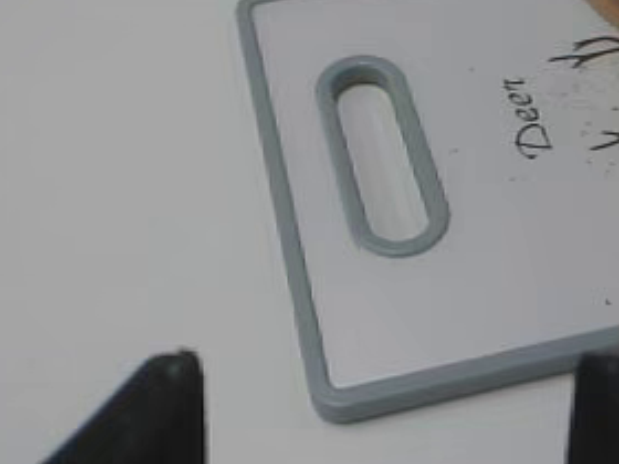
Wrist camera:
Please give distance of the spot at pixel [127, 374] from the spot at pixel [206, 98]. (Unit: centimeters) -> The distance of the spot at pixel [127, 374] from the spot at pixel [206, 98] is about 13.8 centimeters.
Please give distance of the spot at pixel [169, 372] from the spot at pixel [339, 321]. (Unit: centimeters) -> The distance of the spot at pixel [169, 372] from the spot at pixel [339, 321] is about 28.5 centimeters.
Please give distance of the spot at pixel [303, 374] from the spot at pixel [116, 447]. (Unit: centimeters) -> The distance of the spot at pixel [303, 374] from the spot at pixel [116, 447] is about 29.5 centimeters.
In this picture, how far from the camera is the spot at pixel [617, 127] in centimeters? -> The spot at pixel [617, 127] has a depth from the camera of 43.6 centimeters.
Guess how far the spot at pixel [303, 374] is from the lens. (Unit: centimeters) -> Relative to the camera, the spot at pixel [303, 374] sits at a depth of 39.0 centimeters.
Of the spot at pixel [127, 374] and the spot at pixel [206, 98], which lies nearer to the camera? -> Depth-wise, of the spot at pixel [127, 374] and the spot at pixel [206, 98], the nearer is the spot at pixel [127, 374].
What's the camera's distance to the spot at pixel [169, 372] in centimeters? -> The spot at pixel [169, 372] lies at roughly 11.4 centimeters from the camera.
